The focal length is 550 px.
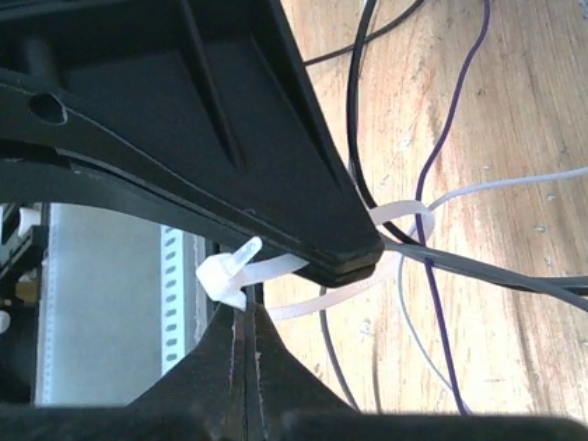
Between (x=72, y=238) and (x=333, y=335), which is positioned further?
(x=72, y=238)

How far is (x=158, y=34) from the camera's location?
0.145m

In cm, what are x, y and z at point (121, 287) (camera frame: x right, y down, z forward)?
(-16.0, 6.2, 49.8)

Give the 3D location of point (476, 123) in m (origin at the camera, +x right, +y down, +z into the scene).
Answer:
(0.071, -0.038, 0.222)

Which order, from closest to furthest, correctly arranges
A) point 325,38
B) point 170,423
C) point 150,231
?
point 170,423 < point 325,38 < point 150,231

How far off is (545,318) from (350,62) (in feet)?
0.531

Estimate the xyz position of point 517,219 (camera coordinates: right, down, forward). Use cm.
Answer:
(8.0, 0.0, 20.2)

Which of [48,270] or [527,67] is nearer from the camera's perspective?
[527,67]

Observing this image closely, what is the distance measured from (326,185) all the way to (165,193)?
39 mm

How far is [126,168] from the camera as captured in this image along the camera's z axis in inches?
5.15

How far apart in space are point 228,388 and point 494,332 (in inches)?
5.69

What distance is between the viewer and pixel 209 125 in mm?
136

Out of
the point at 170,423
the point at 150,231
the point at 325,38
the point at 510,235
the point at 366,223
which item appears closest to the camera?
the point at 170,423

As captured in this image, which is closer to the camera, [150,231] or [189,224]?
[189,224]

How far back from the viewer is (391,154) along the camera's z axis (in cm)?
25.6

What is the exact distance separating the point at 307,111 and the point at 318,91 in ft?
0.566

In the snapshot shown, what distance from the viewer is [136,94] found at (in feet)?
0.455

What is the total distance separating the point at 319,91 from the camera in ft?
0.997

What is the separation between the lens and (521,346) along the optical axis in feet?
0.634

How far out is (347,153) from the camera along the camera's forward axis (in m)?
0.278

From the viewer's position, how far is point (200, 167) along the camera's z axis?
5.03 inches

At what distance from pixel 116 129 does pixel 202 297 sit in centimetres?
25.5

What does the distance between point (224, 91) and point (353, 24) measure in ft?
0.553
